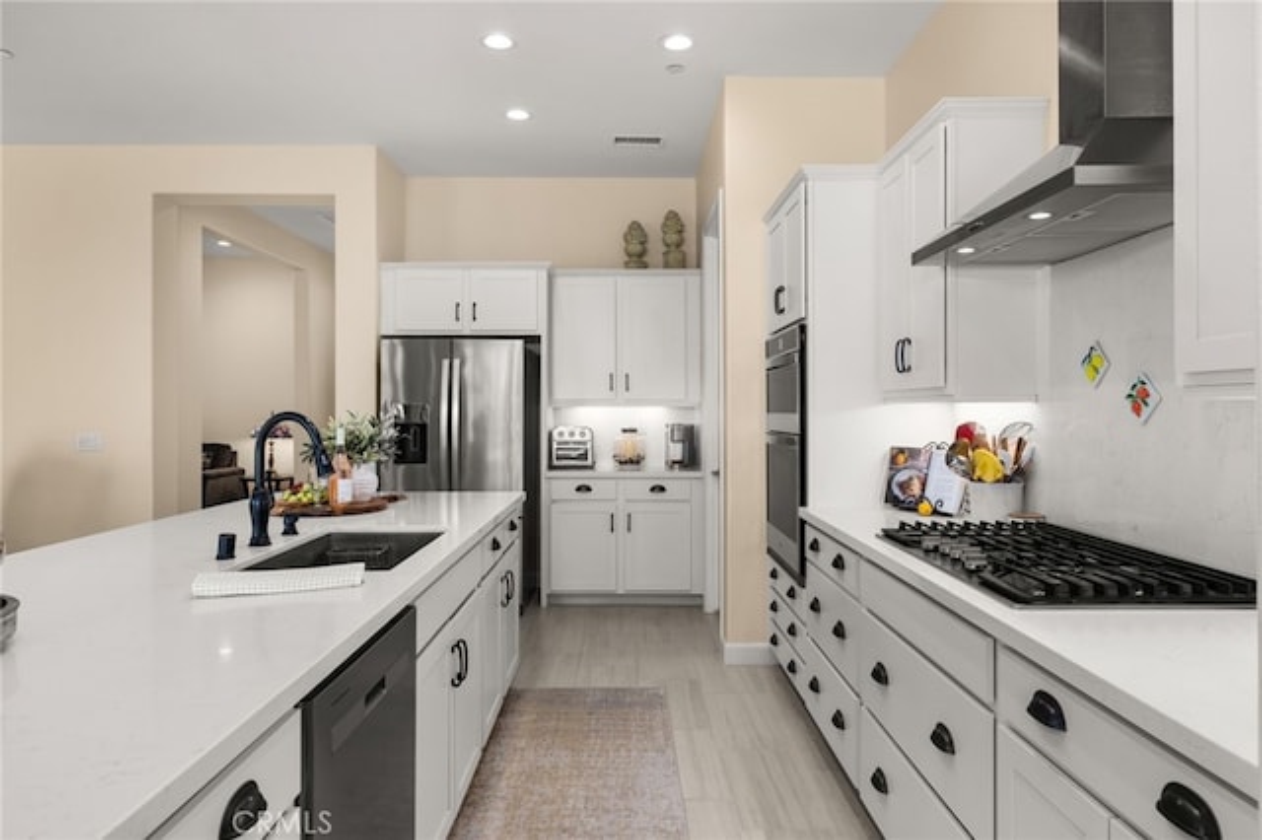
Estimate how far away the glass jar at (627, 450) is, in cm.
530.9
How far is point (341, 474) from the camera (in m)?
2.69
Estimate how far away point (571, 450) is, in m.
5.24
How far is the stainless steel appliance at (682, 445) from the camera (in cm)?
523.4
